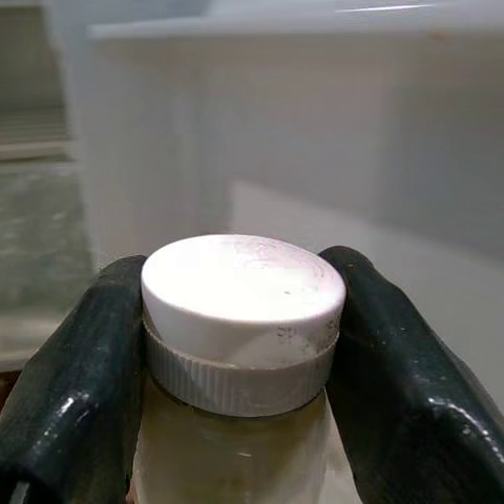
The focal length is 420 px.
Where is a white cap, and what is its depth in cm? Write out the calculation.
Location: (244, 309)
Edge pixels: (146, 326), (337, 326)
Apparent size = 337 − 146 = 191 px
Real size ≈ 3.1 cm
Distance = focal length × real size / apparent size = 420 × 3.1 / 191 = 6.8 cm
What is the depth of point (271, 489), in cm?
7.6
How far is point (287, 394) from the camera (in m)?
0.07
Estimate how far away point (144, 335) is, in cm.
7.3
